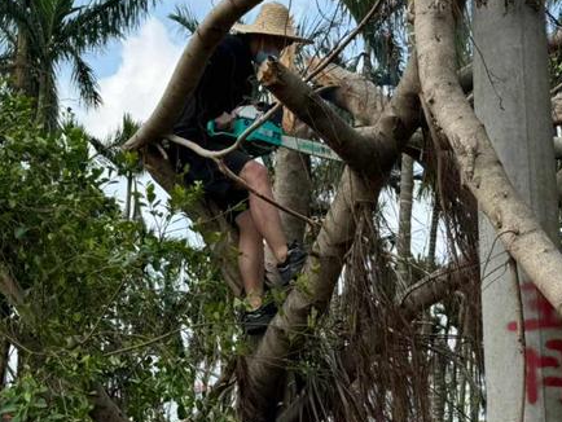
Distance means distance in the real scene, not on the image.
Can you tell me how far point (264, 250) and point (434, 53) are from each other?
2.02 meters

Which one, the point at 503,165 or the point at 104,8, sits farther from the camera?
the point at 104,8

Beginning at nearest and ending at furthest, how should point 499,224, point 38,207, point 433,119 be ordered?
1. point 499,224
2. point 433,119
3. point 38,207

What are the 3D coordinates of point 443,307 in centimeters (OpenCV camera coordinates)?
(84, 50, 592)

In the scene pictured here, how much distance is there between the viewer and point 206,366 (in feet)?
18.8

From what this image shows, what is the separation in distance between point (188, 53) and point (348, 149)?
98 cm

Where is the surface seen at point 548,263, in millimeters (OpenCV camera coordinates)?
(818, 160, 3515)

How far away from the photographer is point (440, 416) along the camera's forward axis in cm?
615

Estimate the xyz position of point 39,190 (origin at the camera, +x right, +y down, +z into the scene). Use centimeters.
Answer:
(-113, -9, 527)

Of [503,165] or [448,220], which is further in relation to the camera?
[448,220]

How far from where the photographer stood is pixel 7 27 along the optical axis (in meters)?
15.2

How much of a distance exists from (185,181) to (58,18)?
9264 millimetres

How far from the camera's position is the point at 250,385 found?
19.0 ft

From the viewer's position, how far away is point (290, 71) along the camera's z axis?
4.49 meters

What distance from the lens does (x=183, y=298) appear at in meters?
5.40

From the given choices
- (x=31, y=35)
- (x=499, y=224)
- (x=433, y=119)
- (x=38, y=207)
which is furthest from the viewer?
(x=31, y=35)

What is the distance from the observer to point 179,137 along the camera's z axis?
19.1 feet

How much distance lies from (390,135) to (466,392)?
1.87 m

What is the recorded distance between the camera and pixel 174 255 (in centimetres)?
516

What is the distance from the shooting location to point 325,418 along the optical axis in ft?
18.7

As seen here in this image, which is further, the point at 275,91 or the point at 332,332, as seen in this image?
the point at 332,332

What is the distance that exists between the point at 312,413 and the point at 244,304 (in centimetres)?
77

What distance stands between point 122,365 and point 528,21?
8.38 ft
